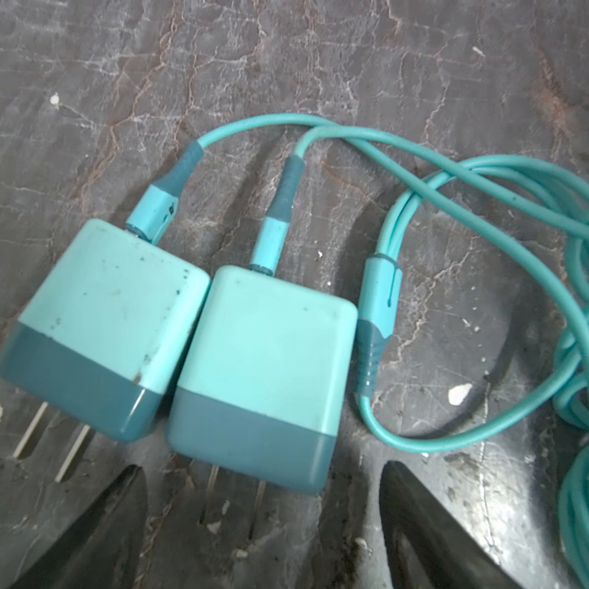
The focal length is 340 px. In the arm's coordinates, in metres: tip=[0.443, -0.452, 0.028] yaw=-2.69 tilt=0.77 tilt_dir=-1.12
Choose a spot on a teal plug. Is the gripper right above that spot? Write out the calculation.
Teal plug: at (262, 378)
Spot straight below the gripper: (261, 482)
Offset right in the image ≈ 0.000 m
Offset up in the image ≈ 0.027 m
Image right, in the arm's axes = (cos(yaw), sin(yaw)) = (cos(-2.69), sin(-2.69)) = (-0.900, -0.436)
Image up, in the arm's axes = (-sin(yaw), cos(yaw)) = (0.436, -0.900)
Move = offset right × image right + offset up × image up = 0.000 × (-0.900, -0.436) + 0.027 × (0.436, -0.900) = (0.012, -0.024) m
Target = tip + move = (0.443, -0.452) + (0.012, -0.024) = (0.455, -0.476) m
Distance to move = √(0.012² + (-0.024)²) = 0.027 m
Lined up (within 0.02 m)? 0.027 ≥ 0.02, so no
